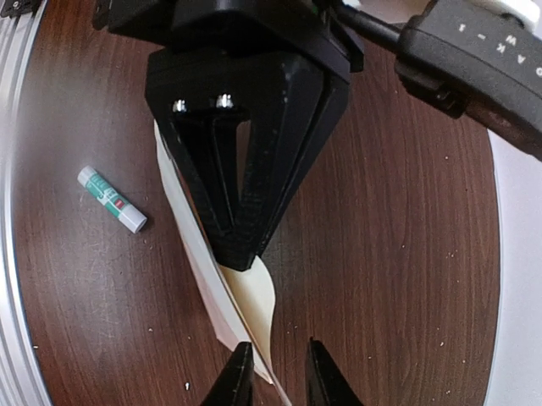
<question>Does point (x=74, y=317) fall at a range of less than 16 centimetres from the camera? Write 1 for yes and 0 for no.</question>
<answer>0</answer>
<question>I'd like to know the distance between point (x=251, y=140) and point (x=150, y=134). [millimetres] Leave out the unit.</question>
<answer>232</answer>
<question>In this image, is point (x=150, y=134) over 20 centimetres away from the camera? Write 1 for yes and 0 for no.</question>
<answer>1</answer>
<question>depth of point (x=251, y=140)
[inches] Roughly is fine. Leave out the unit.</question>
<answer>3</answer>
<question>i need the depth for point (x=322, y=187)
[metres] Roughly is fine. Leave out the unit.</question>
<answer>0.31</answer>
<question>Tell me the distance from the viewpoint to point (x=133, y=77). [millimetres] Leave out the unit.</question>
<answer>272</answer>
